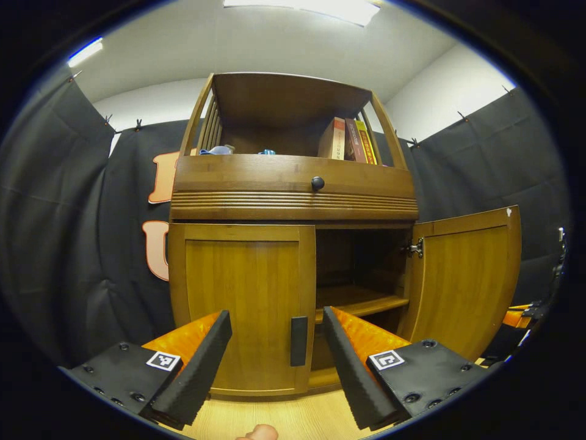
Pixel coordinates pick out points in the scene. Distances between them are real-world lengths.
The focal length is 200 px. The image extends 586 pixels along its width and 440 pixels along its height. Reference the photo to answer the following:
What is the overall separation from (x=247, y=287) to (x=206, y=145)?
0.488 metres

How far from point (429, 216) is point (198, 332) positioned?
116.8cm

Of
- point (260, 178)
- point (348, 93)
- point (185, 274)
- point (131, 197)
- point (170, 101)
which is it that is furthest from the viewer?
point (170, 101)

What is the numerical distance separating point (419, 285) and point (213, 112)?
0.876m

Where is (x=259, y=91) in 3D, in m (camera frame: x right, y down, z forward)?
(-0.111, -0.550, 0.581)

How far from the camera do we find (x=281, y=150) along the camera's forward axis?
804 millimetres

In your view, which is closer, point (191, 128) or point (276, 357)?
point (276, 357)

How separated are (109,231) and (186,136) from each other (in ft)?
2.317

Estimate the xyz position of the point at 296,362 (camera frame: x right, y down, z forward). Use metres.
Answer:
(0.017, 0.322, 0.292)

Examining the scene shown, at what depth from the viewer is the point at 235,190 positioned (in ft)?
1.140

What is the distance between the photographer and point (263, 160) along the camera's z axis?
375 mm

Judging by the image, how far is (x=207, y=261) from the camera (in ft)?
1.032

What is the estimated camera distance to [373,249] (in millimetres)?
595

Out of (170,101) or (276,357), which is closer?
(276,357)

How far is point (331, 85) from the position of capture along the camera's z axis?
0.562m

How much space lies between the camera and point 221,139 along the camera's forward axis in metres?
0.748

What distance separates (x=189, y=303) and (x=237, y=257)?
5.46 inches

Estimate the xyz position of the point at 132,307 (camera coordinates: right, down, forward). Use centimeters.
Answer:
(-73.9, 46.6, 59.0)

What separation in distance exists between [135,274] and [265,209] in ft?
2.577

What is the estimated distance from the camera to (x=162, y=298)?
66.8cm

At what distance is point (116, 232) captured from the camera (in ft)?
2.078

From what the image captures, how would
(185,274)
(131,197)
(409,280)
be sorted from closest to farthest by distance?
(185,274), (409,280), (131,197)

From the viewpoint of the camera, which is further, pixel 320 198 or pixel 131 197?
pixel 131 197
